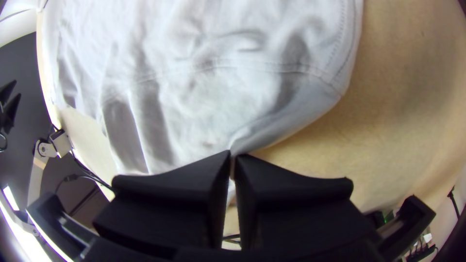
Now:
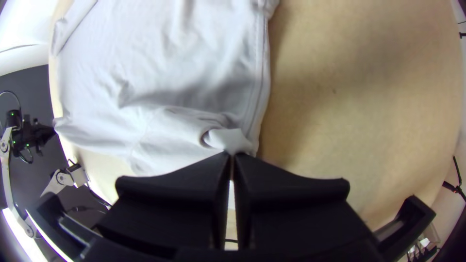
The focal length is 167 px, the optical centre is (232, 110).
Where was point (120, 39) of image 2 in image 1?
out of view
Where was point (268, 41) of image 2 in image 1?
out of view
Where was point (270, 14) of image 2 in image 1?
out of view
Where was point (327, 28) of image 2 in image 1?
out of view
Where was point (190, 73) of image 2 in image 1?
out of view
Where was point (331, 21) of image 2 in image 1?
out of view
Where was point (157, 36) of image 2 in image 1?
out of view
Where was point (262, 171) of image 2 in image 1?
on the gripper
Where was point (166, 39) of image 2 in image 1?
out of view
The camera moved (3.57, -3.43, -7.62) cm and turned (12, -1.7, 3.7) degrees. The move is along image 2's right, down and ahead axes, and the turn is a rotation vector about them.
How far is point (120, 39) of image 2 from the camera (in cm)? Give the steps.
Same point in image 1: out of view, so can't triangulate
Depth by eye ≈ 16.8 cm
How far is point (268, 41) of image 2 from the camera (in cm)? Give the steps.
Same point in image 1: out of view, so can't triangulate
Depth by eye ≈ 12.7 cm
